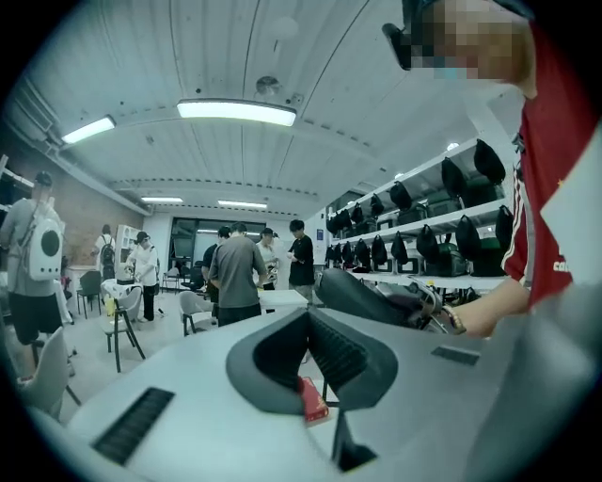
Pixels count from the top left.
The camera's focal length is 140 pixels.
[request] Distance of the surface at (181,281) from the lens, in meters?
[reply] 3.523 meters
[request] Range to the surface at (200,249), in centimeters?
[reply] 400.9 centimeters
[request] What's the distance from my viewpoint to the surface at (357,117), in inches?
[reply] 55.0 inches
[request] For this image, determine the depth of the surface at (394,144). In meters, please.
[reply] 1.576 meters
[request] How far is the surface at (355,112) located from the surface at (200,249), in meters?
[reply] 5.140 meters
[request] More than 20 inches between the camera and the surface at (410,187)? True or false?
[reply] true
